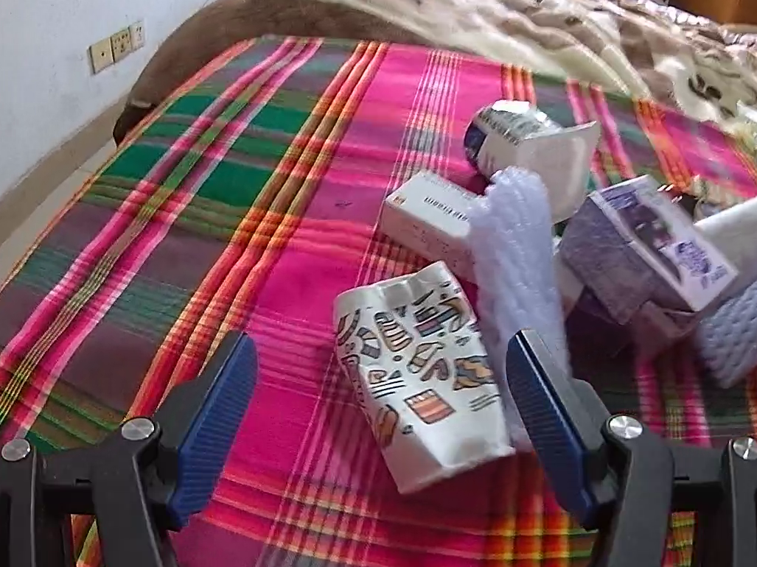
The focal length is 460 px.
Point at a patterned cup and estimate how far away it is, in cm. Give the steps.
Position in the image: (419, 379)
Endpoints: (359, 400), (485, 351)
Span in the image = sqrt((485 - 359)**2 + (400 - 351)**2) = 135 px
Actual span ~ 4.6 cm
Distance = focal length * actual span / span in the image = 460 * 4.6 / 135 = 15.7 cm
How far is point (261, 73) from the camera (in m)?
0.363
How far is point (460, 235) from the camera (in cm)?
20.7
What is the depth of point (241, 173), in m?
0.262
